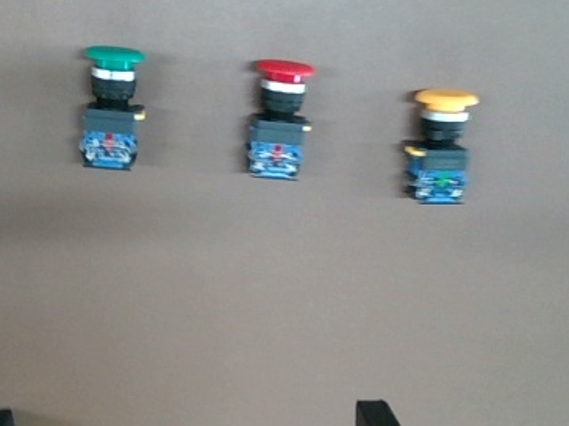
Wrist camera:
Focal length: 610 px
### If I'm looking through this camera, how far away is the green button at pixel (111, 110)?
Estimated at 0.378 m.

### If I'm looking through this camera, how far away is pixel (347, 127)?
Estimated at 0.438 m.

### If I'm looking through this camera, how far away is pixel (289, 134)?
Estimated at 0.403 m.

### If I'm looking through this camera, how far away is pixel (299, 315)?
Estimated at 0.475 m.

